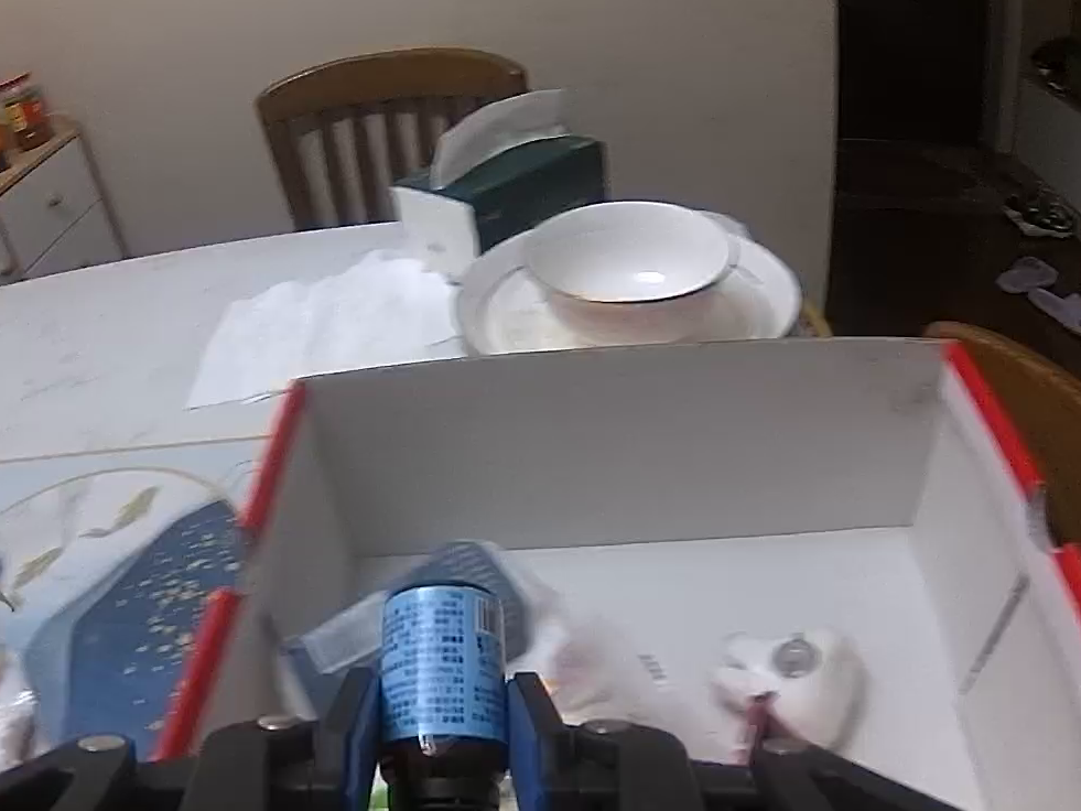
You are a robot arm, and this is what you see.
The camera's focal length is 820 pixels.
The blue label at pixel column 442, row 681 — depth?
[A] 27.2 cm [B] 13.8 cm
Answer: [B] 13.8 cm
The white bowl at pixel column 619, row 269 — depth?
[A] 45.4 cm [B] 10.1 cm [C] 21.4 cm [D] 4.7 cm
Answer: [A] 45.4 cm
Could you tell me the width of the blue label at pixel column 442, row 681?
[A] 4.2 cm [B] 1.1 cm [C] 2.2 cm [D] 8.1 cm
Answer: [C] 2.2 cm
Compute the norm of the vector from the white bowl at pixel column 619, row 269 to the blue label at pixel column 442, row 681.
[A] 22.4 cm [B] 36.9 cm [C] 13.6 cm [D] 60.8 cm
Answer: [B] 36.9 cm
